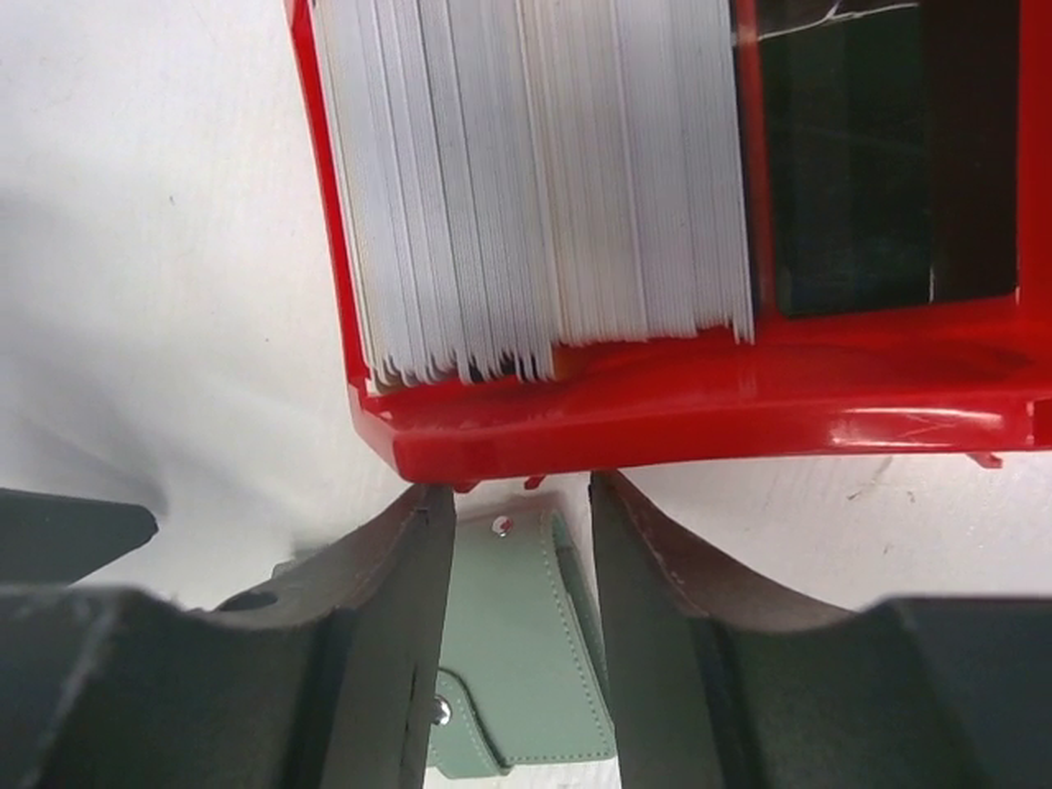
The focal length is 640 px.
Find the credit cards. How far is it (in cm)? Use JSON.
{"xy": [543, 181], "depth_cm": 13.4}
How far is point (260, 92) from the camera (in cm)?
20.7
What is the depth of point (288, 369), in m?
0.222
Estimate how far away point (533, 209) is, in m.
0.136
